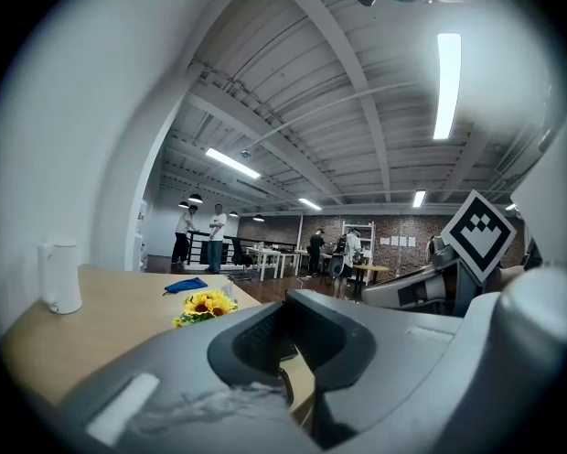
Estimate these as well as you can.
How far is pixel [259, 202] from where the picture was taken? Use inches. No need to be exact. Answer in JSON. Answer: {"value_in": 220}
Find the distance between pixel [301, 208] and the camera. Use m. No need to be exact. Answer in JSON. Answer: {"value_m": 5.74}
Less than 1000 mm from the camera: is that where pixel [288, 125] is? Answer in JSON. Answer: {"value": false}
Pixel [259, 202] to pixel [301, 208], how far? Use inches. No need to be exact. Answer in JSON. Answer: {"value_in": 70}
